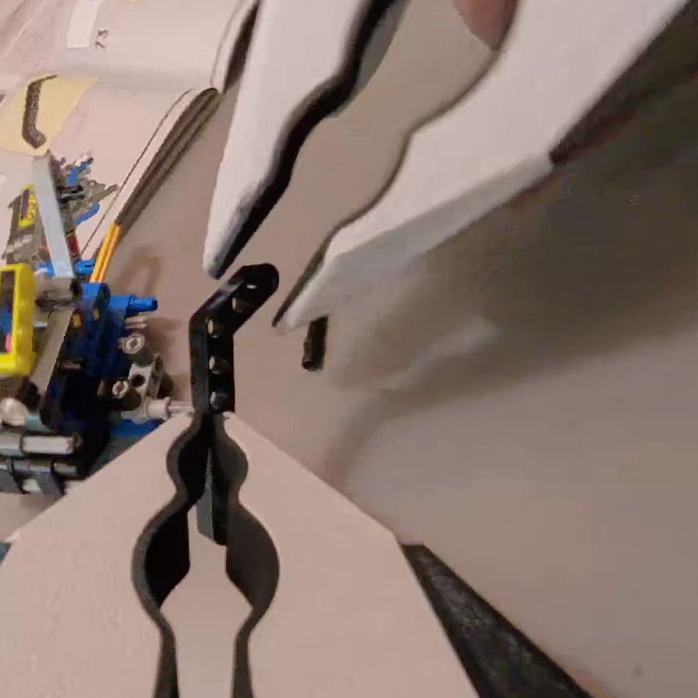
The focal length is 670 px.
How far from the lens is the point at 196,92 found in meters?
0.296

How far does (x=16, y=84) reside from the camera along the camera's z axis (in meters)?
0.326

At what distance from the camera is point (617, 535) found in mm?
172

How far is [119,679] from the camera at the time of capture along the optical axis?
2.59 inches

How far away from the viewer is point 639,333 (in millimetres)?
206

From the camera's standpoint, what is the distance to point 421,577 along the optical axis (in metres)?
0.091

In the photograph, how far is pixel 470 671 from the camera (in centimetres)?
7.6

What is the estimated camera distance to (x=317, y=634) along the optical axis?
0.077m
